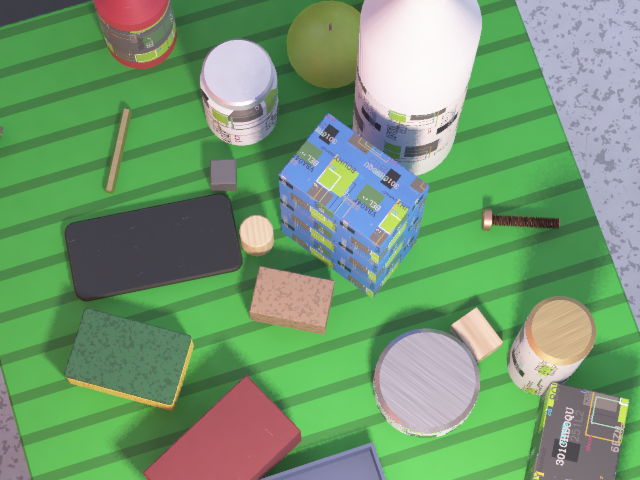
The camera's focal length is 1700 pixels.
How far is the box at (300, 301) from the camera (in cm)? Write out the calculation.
Real size ≈ 6.2 cm
Edges: (254, 292), (329, 307)
Size in pixels = √((329 - 254)² + (307 - 292)²) = 76 px
Depth = focal length × real size / size in pixels = 1700 × 6.2 / 76 = 138.7 cm
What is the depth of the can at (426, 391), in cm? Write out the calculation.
Real size ≈ 8.6 cm
Edges: (426, 329), (426, 437)
Size in pixels = 437 - 329 = 108 px
Depth = focal length × real size / size in pixels = 1700 × 8.6 / 108 = 135.4 cm
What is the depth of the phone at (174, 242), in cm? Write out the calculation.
Real size ≈ 14.1 cm
Edges: (70, 263), (236, 230)
Size in pixels = √((236 - 70)² + (263 - 230)²) = 169 px
Depth = focal length × real size / size in pixels = 1700 × 14.1 / 169 = 141.8 cm
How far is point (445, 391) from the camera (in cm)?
135.9
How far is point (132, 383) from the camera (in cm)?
136.2
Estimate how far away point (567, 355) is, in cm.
126.7
